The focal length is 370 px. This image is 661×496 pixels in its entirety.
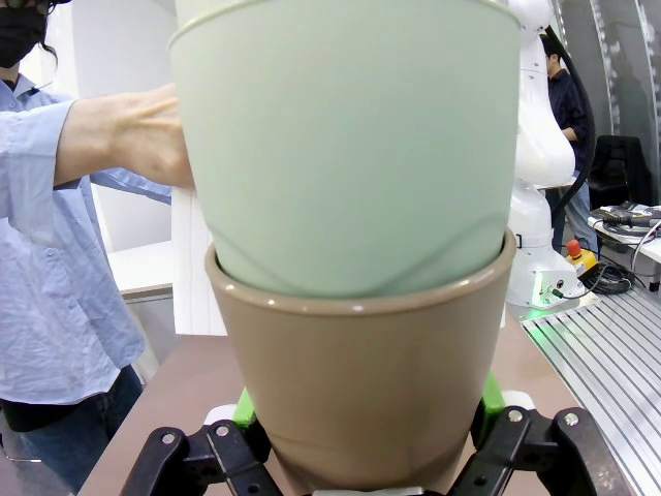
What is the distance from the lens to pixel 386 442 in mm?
79

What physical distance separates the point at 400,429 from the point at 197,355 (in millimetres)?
606

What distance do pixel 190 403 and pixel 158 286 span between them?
73.2 cm

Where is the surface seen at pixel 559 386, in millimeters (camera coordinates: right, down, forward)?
(300, 165, 389)

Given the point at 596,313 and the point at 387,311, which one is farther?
the point at 596,313

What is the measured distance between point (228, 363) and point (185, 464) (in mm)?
525

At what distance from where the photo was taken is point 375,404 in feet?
0.24

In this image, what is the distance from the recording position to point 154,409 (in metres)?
0.48

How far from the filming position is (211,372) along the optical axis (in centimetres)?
56.5

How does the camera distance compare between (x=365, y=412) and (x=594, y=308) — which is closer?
(x=365, y=412)

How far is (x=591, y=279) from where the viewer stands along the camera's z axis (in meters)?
0.79

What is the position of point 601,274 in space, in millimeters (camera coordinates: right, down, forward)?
(724, 47, 783)

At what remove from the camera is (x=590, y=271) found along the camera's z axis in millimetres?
808

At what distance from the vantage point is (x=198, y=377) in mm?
555

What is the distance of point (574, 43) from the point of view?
7.586 feet

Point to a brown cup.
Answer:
[362,362]
